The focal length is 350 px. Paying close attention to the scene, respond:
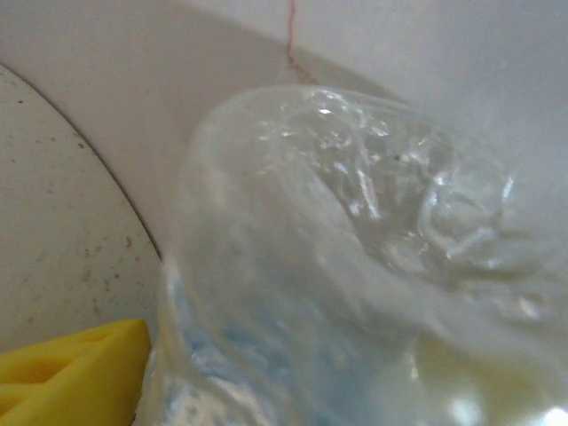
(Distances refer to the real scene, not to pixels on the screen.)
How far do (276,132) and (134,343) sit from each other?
0.06 meters

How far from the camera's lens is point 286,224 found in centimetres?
8.4

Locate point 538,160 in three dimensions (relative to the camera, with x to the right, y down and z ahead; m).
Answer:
(0.045, -0.009, 0.060)

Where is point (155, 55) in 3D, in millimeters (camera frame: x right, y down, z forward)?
(-33, -42, 92)

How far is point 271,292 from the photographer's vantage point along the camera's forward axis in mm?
89

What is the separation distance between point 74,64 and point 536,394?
142 mm

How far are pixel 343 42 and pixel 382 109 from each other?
15 millimetres

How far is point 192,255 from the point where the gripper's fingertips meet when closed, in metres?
0.04

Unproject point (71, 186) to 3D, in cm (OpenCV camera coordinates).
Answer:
(-6.7, -0.8, 10.9)

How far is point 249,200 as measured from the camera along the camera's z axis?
0.286 feet

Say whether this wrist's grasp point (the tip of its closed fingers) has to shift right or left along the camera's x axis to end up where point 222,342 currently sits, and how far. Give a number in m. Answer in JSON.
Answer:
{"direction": "left", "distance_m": 0.018}

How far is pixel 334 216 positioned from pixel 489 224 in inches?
1.25

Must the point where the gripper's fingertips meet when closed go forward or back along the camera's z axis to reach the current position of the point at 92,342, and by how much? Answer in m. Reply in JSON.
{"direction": "back", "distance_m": 0.017}

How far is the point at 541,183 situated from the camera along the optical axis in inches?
2.42

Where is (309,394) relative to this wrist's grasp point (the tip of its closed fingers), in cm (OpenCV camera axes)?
(0.5, 1.1, -0.9)

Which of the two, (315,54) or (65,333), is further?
(65,333)

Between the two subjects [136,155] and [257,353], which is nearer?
[257,353]

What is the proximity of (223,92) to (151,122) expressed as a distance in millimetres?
30

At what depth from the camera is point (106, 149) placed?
4.66 inches

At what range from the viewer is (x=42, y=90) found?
0.12 meters

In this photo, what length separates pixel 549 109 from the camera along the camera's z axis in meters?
0.06

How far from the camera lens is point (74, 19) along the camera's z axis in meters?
0.10

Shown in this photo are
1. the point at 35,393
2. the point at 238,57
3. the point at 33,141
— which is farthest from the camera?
the point at 33,141

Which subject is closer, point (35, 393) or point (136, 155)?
point (35, 393)

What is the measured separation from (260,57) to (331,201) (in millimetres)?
36

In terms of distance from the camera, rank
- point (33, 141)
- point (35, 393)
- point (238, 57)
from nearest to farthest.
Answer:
point (35, 393)
point (238, 57)
point (33, 141)

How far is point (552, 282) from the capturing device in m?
0.07
